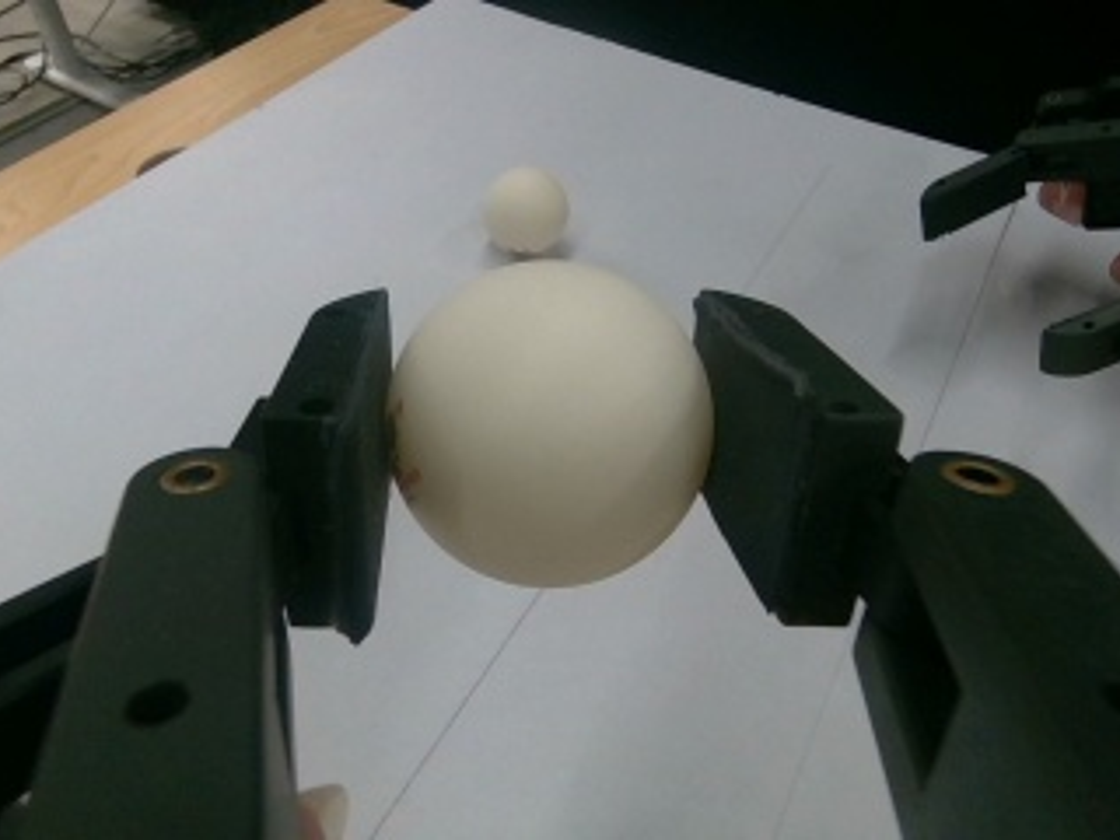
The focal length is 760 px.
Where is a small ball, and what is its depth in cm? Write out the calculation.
Pixel: (526, 204)
Edge pixels: (484, 213), (568, 213)
Apparent size = 568 − 484 = 84 px
True size ≈ 3.8 cm
Distance from the camera = focal length × true size ÷ apparent size = 760 × 3.8 ÷ 84 = 34.4 cm
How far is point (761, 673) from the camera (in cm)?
23.6
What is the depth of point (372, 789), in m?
0.210
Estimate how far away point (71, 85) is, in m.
1.789
